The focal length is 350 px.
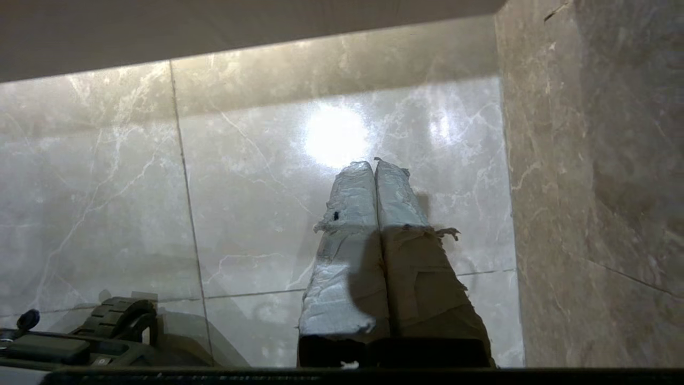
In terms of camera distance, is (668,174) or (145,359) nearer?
(668,174)

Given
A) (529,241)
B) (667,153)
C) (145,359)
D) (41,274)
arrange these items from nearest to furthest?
(667,153), (145,359), (529,241), (41,274)

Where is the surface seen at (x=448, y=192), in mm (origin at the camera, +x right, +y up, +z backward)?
(181, 3, -598)

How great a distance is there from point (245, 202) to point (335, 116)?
0.222m

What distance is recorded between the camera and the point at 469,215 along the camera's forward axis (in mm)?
599

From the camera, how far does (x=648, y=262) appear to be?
0.310m

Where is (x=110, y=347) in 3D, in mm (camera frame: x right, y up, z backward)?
(-314, -206, -462)

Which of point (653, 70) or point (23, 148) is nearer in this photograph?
point (653, 70)

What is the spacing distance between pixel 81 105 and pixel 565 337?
878 millimetres

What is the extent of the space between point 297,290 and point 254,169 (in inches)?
9.14

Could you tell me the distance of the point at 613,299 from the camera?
364mm

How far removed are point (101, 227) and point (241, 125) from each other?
33.0 centimetres

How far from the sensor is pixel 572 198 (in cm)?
41.6

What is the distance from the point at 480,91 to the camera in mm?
584

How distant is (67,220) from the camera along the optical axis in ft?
2.115

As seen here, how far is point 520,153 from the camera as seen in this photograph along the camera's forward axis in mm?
541

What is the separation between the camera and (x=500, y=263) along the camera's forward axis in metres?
0.602

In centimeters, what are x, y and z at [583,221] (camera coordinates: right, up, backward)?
(28.0, -3.2, -40.0)

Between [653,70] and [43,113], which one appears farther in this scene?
[43,113]

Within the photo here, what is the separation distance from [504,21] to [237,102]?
461 millimetres

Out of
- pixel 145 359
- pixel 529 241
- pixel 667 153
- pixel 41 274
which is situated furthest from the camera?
pixel 41 274

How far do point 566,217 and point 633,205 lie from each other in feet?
0.383

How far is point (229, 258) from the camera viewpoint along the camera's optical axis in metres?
0.631
